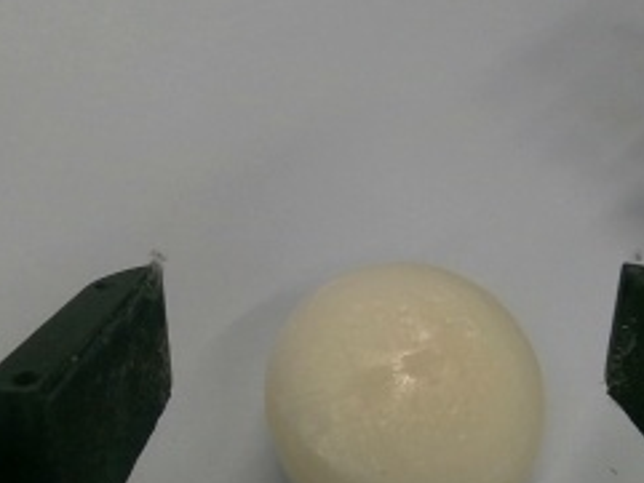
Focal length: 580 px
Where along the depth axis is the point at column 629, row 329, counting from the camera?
Looks like 9.1 cm.
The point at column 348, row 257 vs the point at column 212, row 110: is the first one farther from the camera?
No
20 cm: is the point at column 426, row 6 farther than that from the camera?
Yes
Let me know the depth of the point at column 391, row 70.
Around 24.8 cm.
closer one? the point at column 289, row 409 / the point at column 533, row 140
The point at column 289, row 409 is the nearer one.
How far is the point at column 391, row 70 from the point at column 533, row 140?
Around 6.6 cm, point to point.
